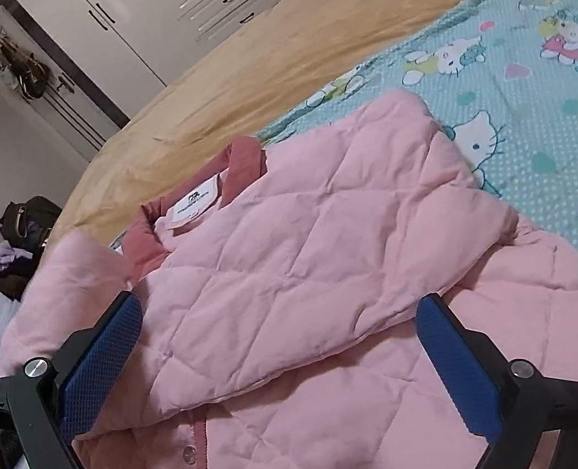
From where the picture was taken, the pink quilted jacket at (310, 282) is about 21.0 cm away.
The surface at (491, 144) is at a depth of 24.0 cm.
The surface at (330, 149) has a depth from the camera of 26.8 cm.
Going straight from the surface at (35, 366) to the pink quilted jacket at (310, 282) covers 16.5 cm.
